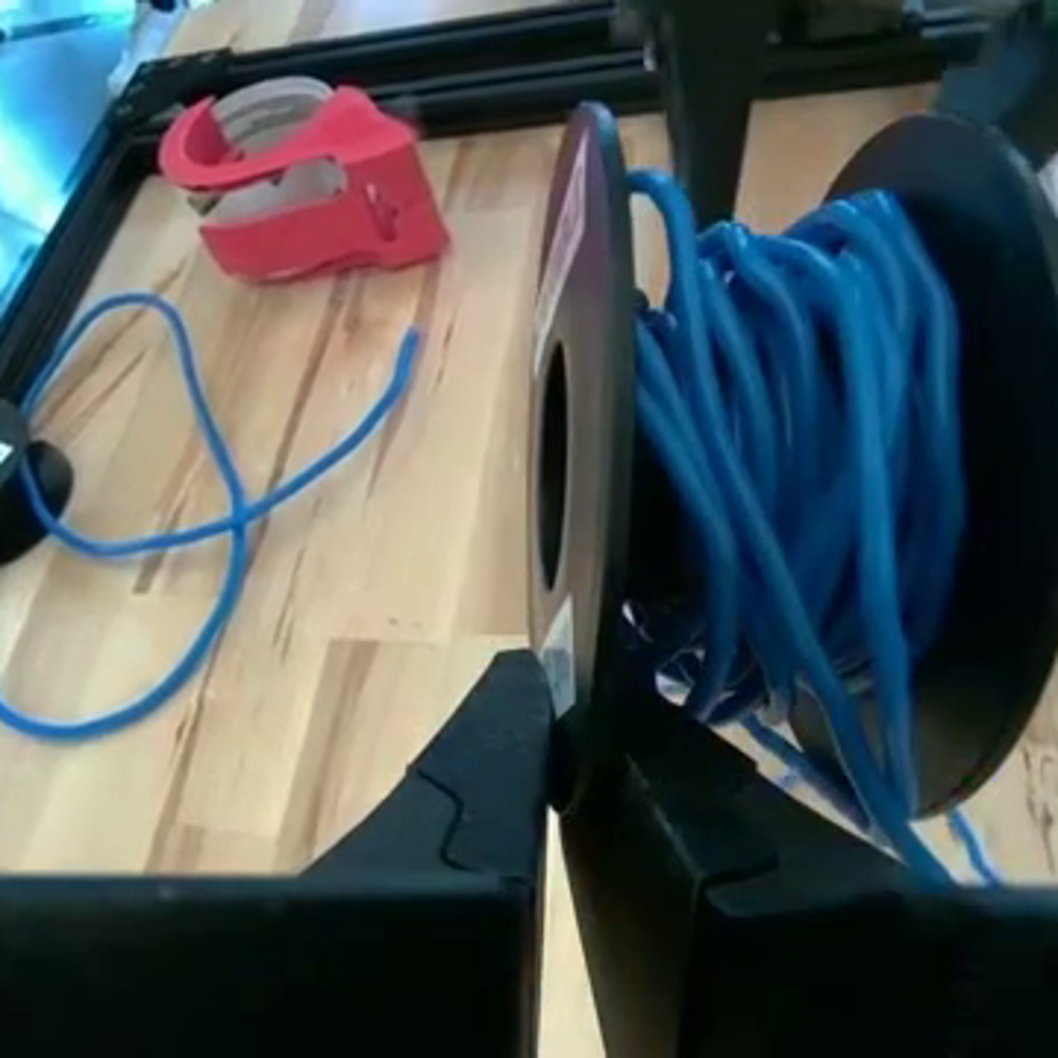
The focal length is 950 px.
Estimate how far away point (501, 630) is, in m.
0.321
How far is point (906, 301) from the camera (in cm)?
10.4
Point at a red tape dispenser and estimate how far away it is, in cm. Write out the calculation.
Position in the image: (292, 160)
Opposite edges: (186, 189), (420, 163)
Apparent size = √((420 - 186)² + (189 - 163)²) = 235 px
Actual size ≈ 10.6 cm
Distance from the camera = focal length · actual size / apparent size = 950 · 10.6 / 235 = 42.9 cm
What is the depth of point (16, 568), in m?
0.396
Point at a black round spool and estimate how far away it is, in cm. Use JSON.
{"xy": [944, 163], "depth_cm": 11.0}
